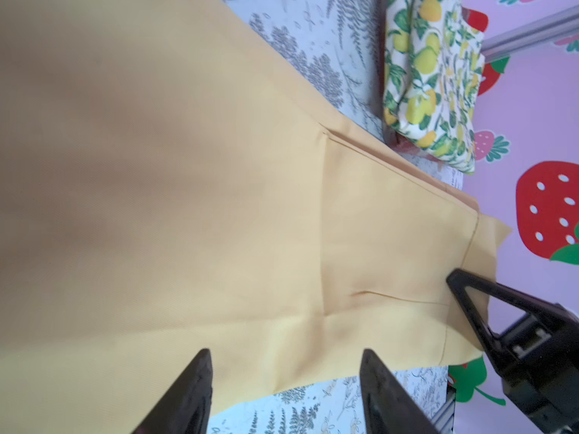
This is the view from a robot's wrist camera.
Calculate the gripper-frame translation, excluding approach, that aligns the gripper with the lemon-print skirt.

143 millimetres right and 103 millimetres up

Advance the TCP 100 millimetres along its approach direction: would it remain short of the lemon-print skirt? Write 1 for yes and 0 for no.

1

